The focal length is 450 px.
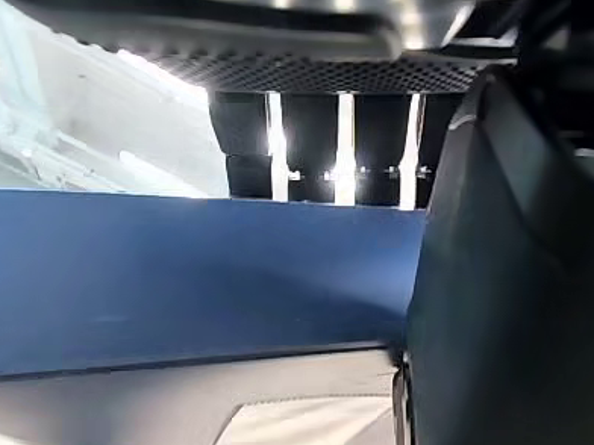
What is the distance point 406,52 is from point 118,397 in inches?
3.60

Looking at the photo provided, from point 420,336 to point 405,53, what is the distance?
0.04 meters

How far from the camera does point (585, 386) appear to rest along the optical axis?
0.05m

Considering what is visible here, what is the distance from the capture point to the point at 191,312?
96mm

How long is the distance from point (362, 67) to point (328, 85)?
1.1 centimetres

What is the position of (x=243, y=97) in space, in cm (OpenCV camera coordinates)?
(-1.2, -2.8, 10.3)

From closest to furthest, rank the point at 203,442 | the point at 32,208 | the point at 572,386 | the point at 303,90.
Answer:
the point at 572,386 → the point at 303,90 → the point at 32,208 → the point at 203,442

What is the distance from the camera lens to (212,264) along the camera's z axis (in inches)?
3.93

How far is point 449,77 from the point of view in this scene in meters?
0.08

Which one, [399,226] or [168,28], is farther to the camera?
[399,226]

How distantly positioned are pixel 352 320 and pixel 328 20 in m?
0.06

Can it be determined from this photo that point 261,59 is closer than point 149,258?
Yes

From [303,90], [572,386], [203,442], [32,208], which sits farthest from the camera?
[203,442]

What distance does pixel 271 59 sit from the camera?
0.221 ft

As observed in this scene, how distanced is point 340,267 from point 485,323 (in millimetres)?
46

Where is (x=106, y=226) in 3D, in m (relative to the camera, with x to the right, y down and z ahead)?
(-0.041, 0.001, 0.105)

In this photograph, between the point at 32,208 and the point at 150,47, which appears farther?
the point at 32,208

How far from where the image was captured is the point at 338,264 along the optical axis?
0.10m

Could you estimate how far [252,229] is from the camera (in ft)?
0.34

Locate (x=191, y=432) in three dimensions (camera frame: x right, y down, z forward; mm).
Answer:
(-28, 56, 127)

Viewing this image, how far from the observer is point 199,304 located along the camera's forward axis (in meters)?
0.10

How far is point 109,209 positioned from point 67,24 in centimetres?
5.3

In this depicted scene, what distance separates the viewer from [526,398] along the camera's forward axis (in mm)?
54
